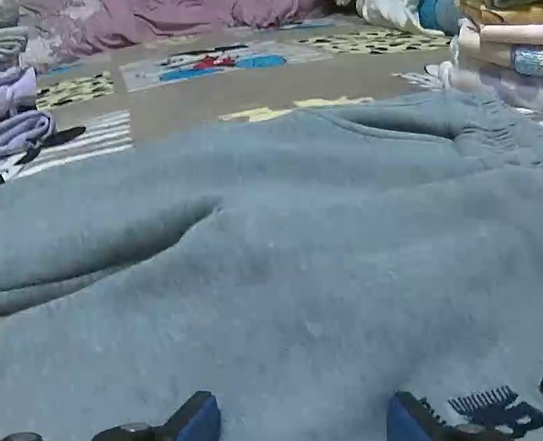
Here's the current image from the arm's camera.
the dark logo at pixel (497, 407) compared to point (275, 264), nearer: dark logo at pixel (497, 407)
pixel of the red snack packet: no red snack packet in view
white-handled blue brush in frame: no
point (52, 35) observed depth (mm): 1253
